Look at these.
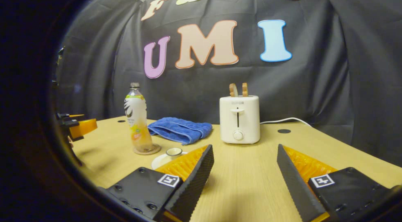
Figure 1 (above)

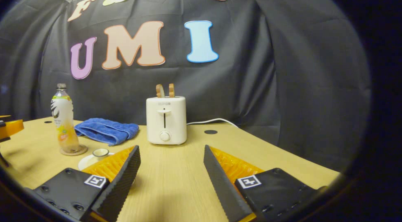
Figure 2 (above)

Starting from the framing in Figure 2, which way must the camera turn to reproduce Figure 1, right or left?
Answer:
left
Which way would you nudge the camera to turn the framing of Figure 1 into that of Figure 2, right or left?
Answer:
right
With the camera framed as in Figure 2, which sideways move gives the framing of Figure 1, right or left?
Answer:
left
